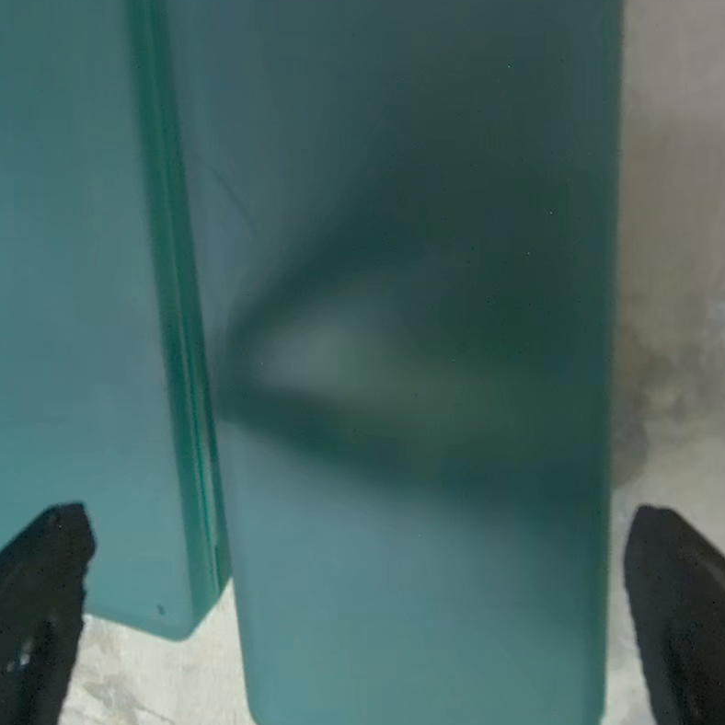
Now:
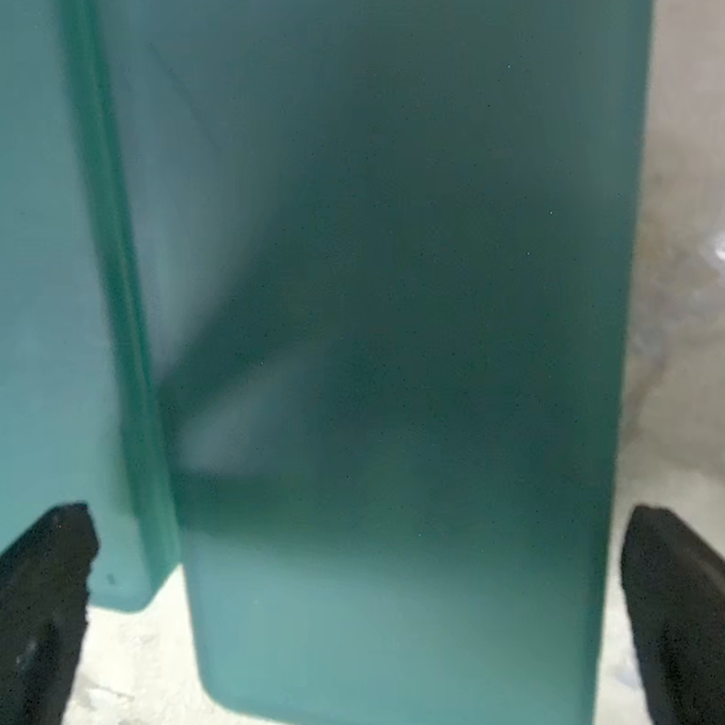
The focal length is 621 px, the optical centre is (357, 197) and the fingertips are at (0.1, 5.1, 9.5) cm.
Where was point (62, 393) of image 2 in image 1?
[129, 439]
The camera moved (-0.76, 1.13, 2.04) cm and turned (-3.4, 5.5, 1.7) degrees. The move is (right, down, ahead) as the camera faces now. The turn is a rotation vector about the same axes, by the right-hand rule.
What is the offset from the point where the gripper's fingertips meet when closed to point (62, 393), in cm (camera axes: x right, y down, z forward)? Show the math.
Match in image 1: (129, 439)
Lens distortion: small, but non-square pixels can throw off triangulation
Depth ≈ 10.7 cm
Right of the camera ≈ -5.1 cm
Down from the camera ≈ 3.1 cm
From the fingertips = (right, down, depth) - fingertips = (-5.1, 3.1, 10.7) - (0.1, 5.1, 9.5) = (-5.2, -2.0, 1.2) cm
If I closed now, would that point be between the fingertips? no
